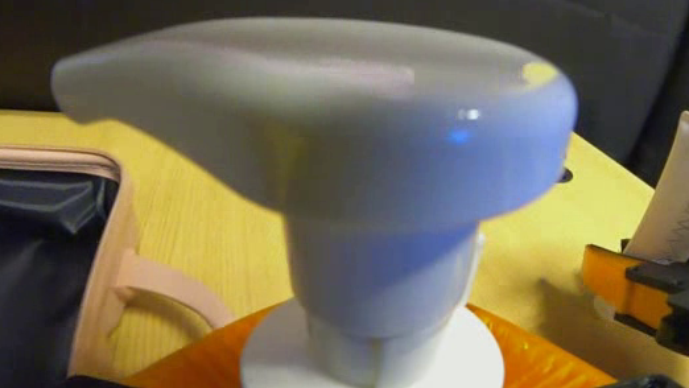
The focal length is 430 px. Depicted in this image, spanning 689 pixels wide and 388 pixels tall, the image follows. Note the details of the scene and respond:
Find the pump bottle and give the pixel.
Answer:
(333, 159)

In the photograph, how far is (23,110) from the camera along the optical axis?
15.54 inches

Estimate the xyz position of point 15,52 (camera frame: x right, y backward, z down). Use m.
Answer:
(-0.358, -0.327, -0.145)

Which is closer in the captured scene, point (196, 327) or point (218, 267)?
point (196, 327)

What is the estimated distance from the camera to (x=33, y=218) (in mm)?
251

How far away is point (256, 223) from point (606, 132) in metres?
0.60

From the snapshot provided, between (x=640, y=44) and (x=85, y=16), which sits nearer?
(x=85, y=16)

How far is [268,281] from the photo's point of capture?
299mm

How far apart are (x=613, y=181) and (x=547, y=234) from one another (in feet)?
0.61

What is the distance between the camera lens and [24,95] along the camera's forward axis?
372 mm

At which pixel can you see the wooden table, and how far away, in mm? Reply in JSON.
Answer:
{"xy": [215, 238], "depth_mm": 323}

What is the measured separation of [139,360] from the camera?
0.20m

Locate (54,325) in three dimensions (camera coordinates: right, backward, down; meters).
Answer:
(-0.172, -0.200, 0.100)

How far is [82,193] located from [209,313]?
0.453 ft

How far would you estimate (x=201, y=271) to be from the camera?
0.29 metres

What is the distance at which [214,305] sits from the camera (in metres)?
0.23

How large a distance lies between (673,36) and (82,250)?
85.0 cm

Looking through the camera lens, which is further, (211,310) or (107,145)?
(107,145)

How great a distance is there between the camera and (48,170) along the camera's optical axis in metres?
0.26
